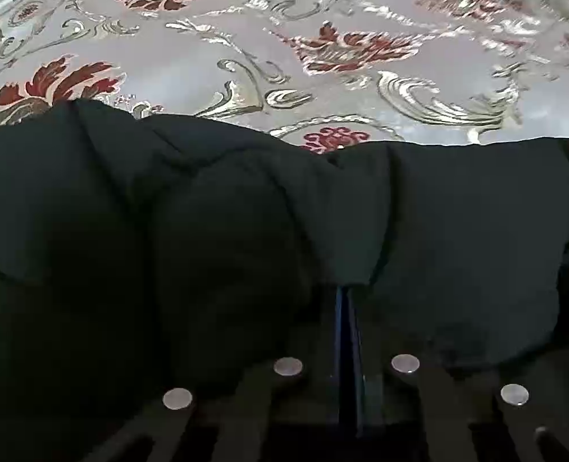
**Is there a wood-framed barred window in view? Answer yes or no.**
no

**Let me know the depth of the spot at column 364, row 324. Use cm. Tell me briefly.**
9.2 cm, roughly.

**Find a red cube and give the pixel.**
I can't tell, because I don't see any red cube.

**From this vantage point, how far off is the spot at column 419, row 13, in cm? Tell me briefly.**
The depth is 39.6 cm.

